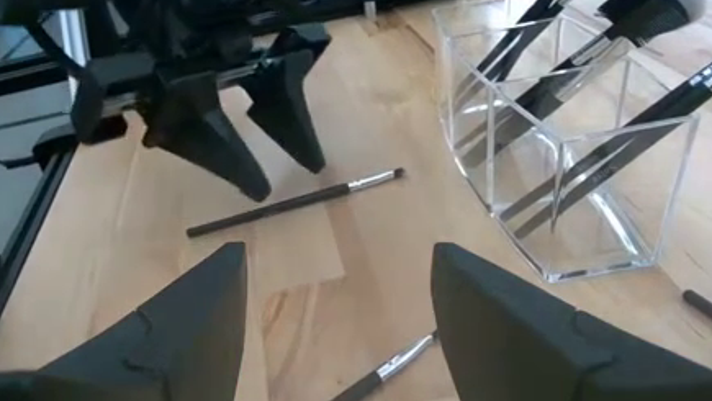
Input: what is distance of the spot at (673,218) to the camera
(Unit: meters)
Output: 0.289 m
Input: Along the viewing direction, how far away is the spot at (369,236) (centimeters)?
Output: 30.3 cm
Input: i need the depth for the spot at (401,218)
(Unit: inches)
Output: 12.3 in
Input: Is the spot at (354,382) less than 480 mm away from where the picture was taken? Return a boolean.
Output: true
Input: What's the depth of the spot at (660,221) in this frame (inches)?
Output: 11.4 in
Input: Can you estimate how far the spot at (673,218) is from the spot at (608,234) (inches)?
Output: 1.4 in
